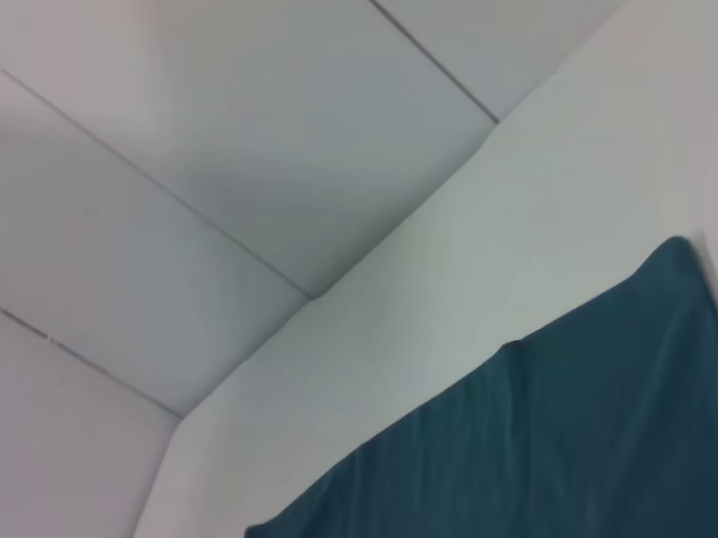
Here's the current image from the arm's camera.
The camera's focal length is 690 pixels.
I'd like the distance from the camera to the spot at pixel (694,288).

About 43.6 cm

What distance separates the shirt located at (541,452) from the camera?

About 46.0 cm

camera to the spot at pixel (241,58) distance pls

About 85.2 cm

